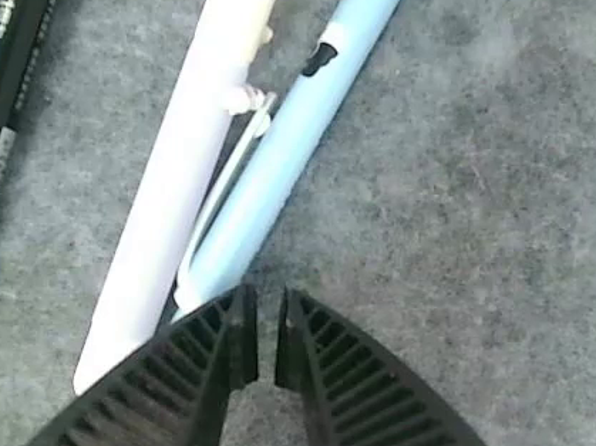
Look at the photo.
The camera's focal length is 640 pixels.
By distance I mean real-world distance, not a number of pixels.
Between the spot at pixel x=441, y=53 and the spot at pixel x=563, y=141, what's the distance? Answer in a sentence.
distance from the spot at pixel x=441, y=53 to the spot at pixel x=563, y=141 is roughly 34 mm

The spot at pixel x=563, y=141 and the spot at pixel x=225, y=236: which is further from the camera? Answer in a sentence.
Of the pair the spot at pixel x=563, y=141 and the spot at pixel x=225, y=236, the one farther out is the spot at pixel x=563, y=141.

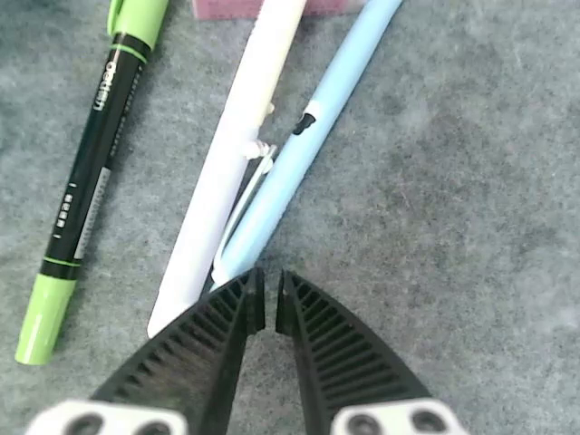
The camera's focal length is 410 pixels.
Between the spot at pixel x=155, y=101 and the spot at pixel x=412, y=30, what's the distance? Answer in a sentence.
distance from the spot at pixel x=155, y=101 to the spot at pixel x=412, y=30 is roughly 93 mm

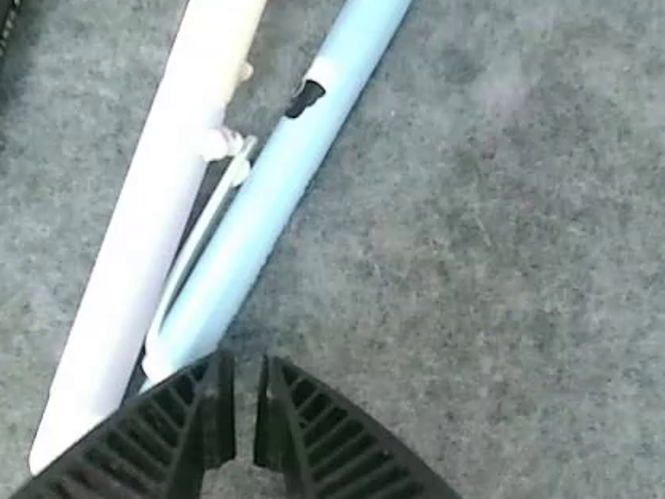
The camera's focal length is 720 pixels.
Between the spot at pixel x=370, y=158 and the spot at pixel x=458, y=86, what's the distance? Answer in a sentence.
distance from the spot at pixel x=370, y=158 to the spot at pixel x=458, y=86 is roughly 23 mm

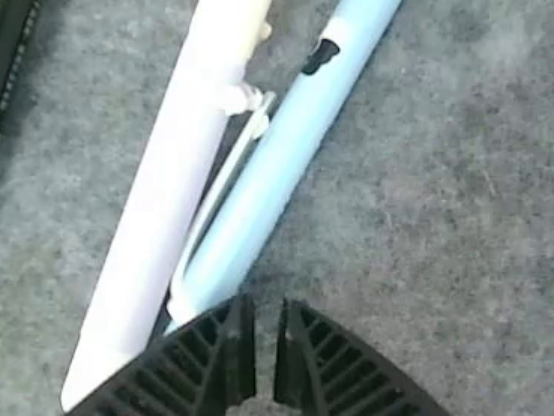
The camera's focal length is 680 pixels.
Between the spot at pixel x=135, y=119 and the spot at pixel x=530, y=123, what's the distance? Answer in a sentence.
distance from the spot at pixel x=135, y=119 to the spot at pixel x=530, y=123 is roughly 82 mm

